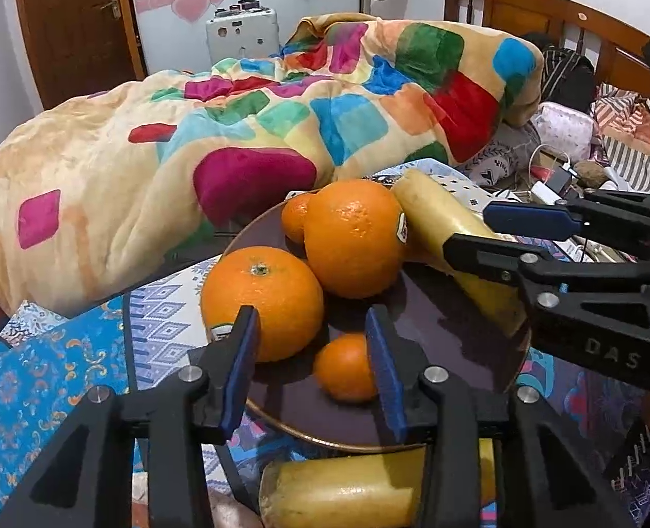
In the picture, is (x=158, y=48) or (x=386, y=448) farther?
(x=158, y=48)

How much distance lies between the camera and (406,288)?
0.641ft

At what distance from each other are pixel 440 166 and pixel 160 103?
579 millimetres

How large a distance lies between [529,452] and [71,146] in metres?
0.678

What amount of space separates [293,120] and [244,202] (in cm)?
17.4

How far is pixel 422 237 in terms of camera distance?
17.3 cm

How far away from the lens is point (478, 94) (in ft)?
1.490

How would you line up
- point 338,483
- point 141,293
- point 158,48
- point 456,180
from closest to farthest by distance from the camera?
point 338,483 < point 141,293 < point 456,180 < point 158,48

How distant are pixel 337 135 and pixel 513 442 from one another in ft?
1.530

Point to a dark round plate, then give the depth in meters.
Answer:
(443, 314), 0.180 meters

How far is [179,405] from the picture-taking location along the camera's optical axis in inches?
2.64

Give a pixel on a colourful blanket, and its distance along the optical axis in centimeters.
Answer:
(210, 133), 36.8 centimeters

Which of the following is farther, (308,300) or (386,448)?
(308,300)

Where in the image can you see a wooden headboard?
(546, 12)

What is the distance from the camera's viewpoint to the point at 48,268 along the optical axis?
0.306 metres

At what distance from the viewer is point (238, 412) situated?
0.263ft

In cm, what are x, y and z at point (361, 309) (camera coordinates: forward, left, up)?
(18.7, -2.1, -2.7)

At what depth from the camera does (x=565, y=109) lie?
612 mm

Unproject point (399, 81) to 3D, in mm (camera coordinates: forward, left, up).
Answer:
(529, -149, 349)

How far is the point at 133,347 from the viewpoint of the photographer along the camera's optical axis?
178mm
